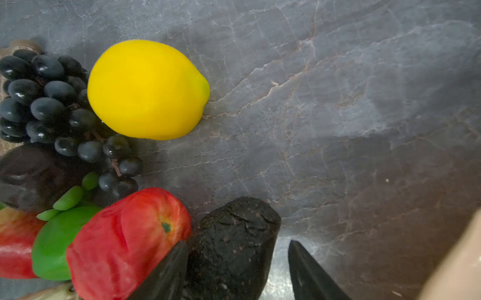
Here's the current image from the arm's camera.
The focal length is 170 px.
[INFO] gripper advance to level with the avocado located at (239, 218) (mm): 14
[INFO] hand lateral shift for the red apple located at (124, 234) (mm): 65 to the left
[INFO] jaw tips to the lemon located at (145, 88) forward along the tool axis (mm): 51
